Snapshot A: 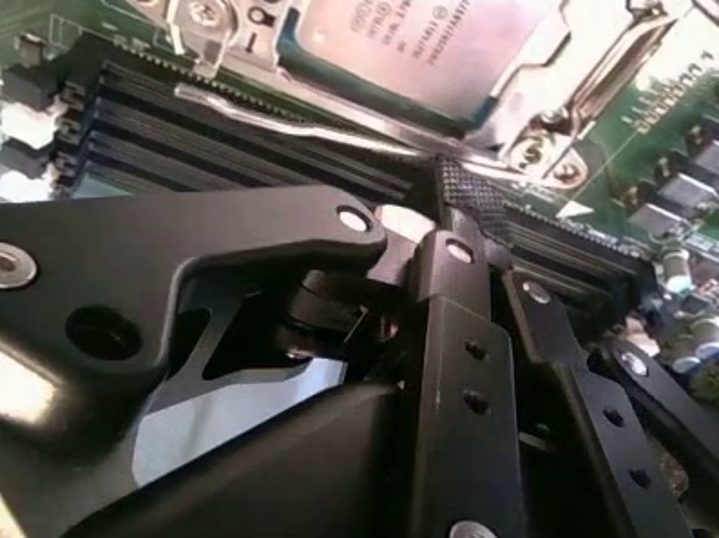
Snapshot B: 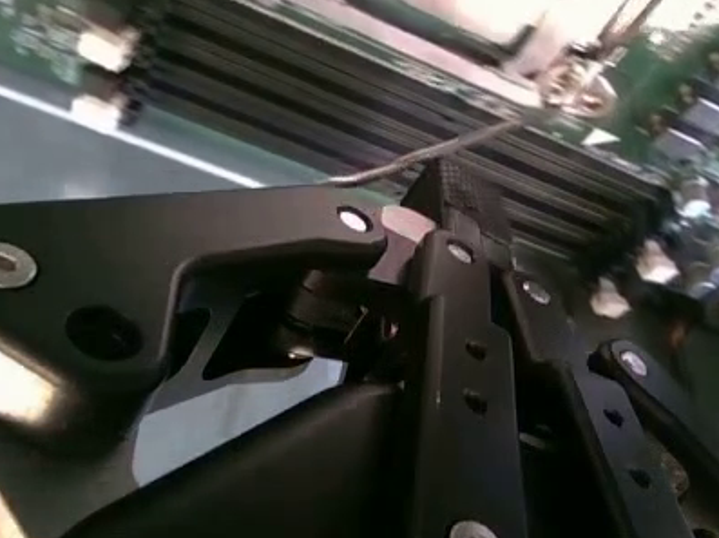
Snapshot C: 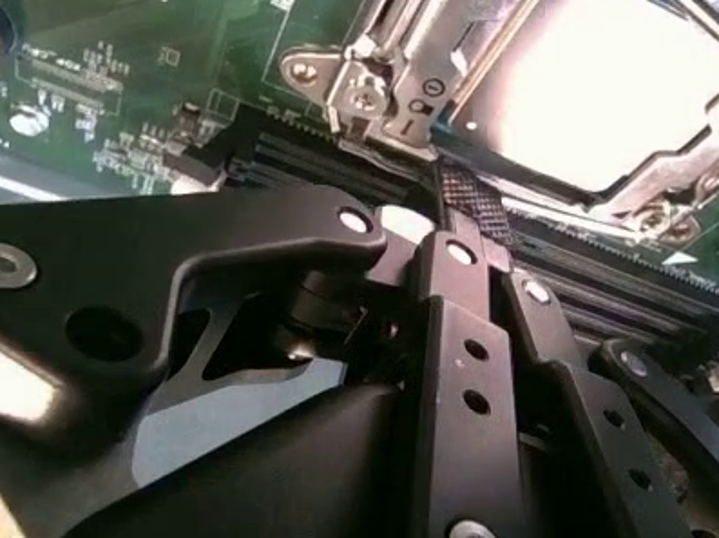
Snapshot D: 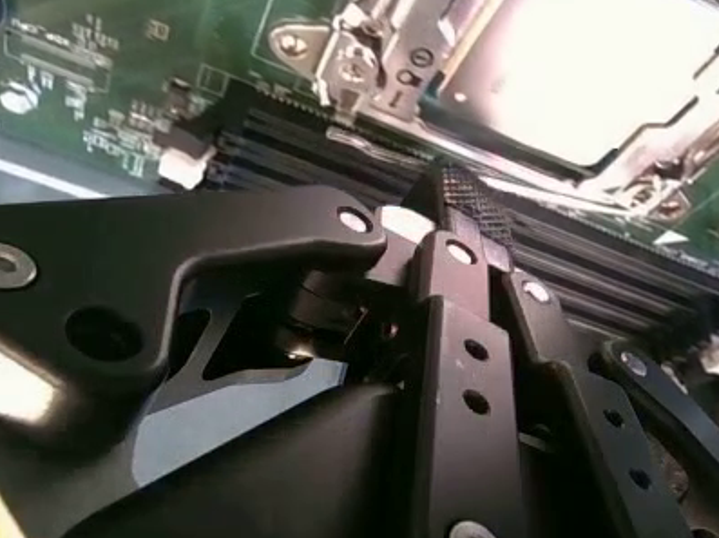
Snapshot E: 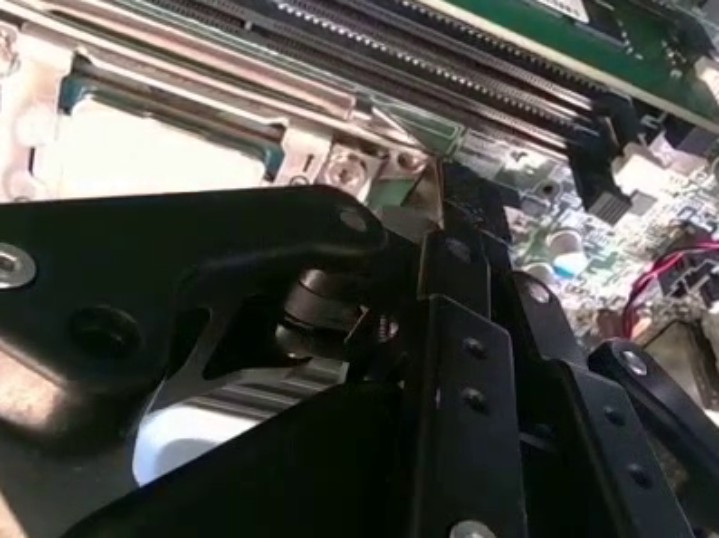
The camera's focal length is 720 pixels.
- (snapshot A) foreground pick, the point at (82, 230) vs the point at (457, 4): the point at (82, 230)
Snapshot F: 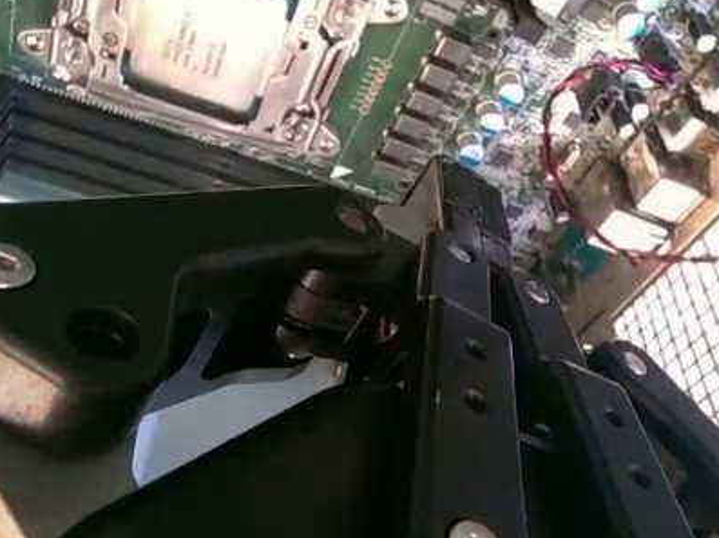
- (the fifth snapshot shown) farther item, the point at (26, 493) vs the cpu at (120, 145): the cpu at (120, 145)
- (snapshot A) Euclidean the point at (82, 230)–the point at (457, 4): 7.2 cm
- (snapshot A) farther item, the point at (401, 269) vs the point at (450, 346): the point at (401, 269)
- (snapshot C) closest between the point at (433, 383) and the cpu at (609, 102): the point at (433, 383)
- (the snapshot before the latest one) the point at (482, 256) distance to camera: 12.3 cm
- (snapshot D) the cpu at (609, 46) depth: 12.1 cm
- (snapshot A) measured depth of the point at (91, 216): 8.5 cm
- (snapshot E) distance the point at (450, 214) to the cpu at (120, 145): 6.7 cm
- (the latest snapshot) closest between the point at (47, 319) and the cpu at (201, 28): the point at (47, 319)
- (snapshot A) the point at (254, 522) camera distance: 6.5 cm
